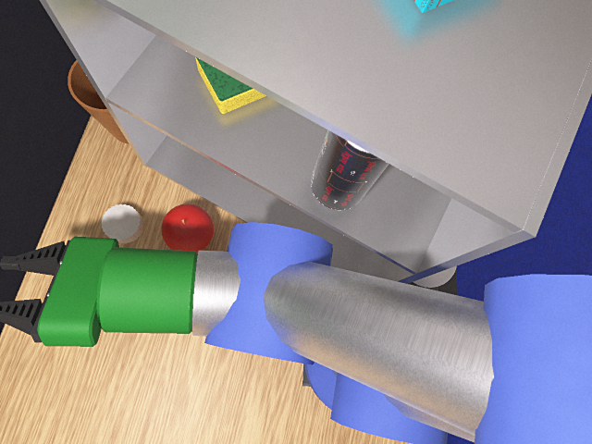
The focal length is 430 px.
Operator: Determine the additional camera distance of the spot at [106, 402] over the spot at [419, 269]. [centimetres] Return JSON.
Robot: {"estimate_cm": 10.4}
Operator: If you stretched a string from the cap at [122, 223] straight to the spot at [68, 98], how long would it be in centimetres? Return JSON.
Robot: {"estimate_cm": 47.6}
Operator: I'd like the distance from the camera to the cap at [122, 223]. [centimetres] Return JSON.
Robot: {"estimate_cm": 53.2}
Operator: How far is the spot at [462, 388] from where the picture was taken in centimetres? Return JSON.
Robot: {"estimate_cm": 23.2}
Operator: I need the actual distance from the spot at [106, 402] to the spot at [84, 80], not the on-screen one. [centimetres] Return JSON.
Robot: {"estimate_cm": 37.9}
Operator: Is the spot at [84, 80] nearer than 22 cm to the camera or not? Return JSON.
Robot: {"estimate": false}
Operator: The spot at [42, 276] is how far from the camera in centimetres? Return JSON.
Robot: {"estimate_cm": 52.6}
